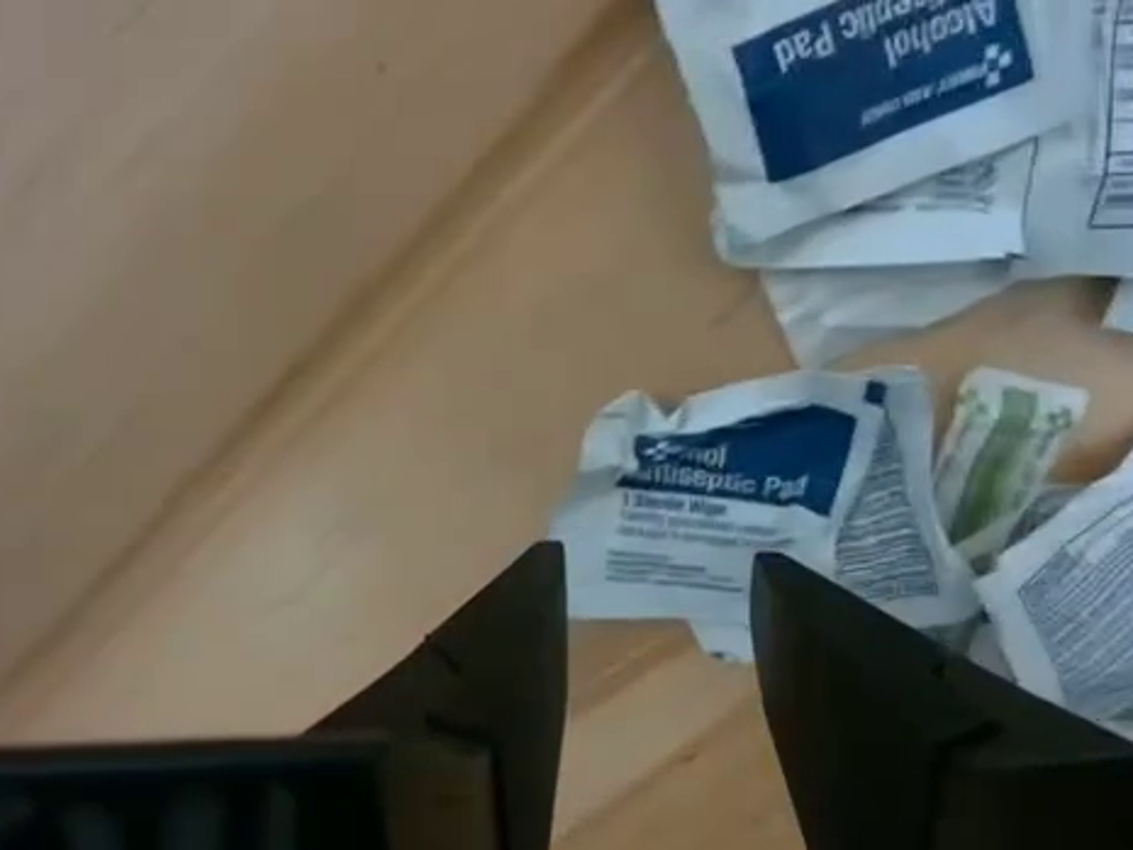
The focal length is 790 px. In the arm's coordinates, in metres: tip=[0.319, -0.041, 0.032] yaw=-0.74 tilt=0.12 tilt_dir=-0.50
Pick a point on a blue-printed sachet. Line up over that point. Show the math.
Blue-printed sachet: at (749, 476)
Going straight down, the gripper lands at: (644, 522)
Offset right in the image ≈ 0.017 m
Offset up in the image ≈ 0.008 m
Image right, in the arm's axes = (cos(yaw), sin(yaw)) = (cos(-0.74), sin(-0.74)) = (0.738, -0.674)
Image up, in the arm's axes = (-sin(yaw), cos(yaw)) = (0.674, 0.738)
Move = offset right × image right + offset up × image up = 0.017 × (0.738, -0.674) + 0.008 × (0.674, 0.738) = (0.018, -0.006) m
Goal = tip + move = (0.319, -0.041) + (0.018, -0.006) = (0.337, -0.047) m
Length of the move = √(0.018² + (-0.006)²) = 0.019 m
Lined up before moving (within 0.02 m)? 0.019 < 0.02, so yes
